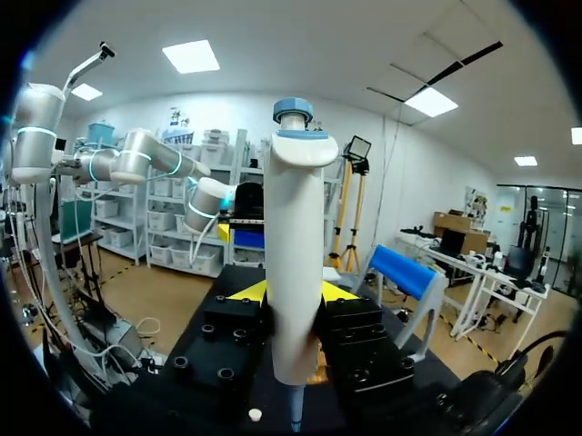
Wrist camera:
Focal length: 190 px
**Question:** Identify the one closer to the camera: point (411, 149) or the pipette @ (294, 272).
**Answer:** pipette @ (294, 272)

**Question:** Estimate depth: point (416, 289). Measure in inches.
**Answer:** 13.1

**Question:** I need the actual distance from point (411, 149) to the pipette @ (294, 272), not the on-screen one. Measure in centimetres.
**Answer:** 347.8

